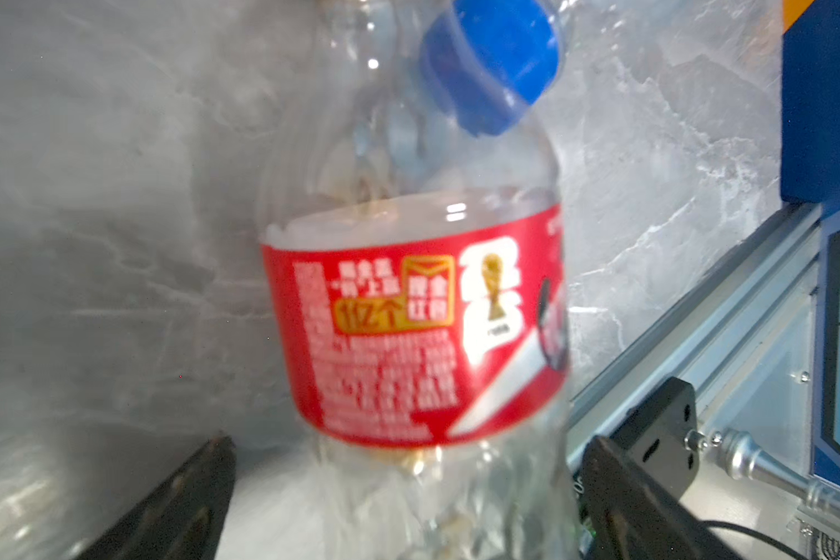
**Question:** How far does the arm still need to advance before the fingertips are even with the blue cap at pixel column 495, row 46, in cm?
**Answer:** The blue cap at pixel column 495, row 46: 2.6 cm.

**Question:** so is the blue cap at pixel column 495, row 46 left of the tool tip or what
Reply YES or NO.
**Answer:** NO

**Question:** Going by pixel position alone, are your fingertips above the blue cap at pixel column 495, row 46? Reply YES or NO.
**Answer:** NO.

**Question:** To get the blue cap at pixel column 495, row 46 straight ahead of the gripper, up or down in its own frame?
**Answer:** It's up in the gripper's frame.

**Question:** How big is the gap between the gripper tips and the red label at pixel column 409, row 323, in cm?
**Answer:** Around 5.6 cm, I'd say.

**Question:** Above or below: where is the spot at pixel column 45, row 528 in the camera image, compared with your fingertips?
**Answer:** The spot at pixel column 45, row 528 appears below the fingertips in the camera image.

